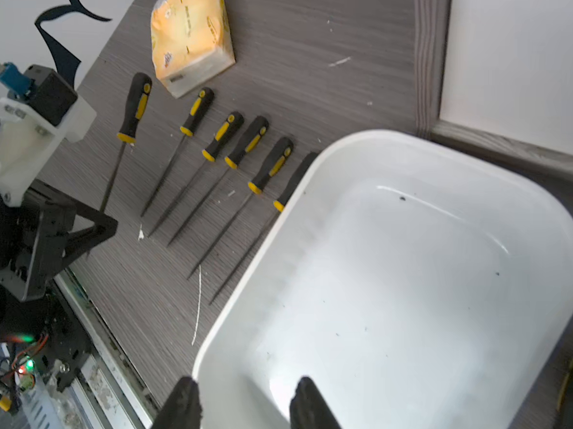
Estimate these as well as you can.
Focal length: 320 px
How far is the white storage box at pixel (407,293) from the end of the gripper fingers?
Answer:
19.1cm
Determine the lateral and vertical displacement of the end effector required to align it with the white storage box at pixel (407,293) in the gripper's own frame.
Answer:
11.7cm to the right / 7.6cm down
